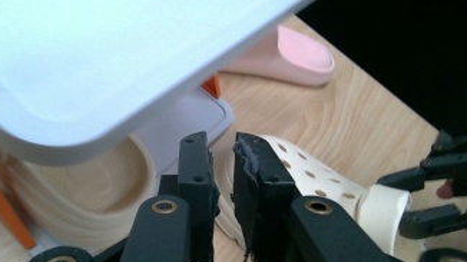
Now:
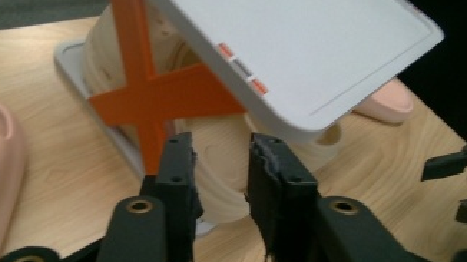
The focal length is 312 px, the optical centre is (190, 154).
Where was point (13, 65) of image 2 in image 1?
out of view
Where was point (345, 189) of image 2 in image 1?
hidden
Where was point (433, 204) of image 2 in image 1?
[363, 168]
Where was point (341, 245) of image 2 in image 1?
on the gripper
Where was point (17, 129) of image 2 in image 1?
out of view
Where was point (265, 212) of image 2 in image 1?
on the gripper
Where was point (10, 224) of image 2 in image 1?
out of view
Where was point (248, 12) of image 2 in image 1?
out of view
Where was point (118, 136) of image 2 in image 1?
out of view
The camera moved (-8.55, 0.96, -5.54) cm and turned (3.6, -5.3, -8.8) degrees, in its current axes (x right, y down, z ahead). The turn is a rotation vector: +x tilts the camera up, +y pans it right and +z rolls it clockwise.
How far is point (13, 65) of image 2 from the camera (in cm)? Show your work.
Same point in image 1: out of view, so can't triangulate
Estimated depth ≈ 32.2 cm
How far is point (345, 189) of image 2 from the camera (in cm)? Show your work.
Same point in image 1: hidden, so can't triangulate
Estimated depth ≈ 37.8 cm
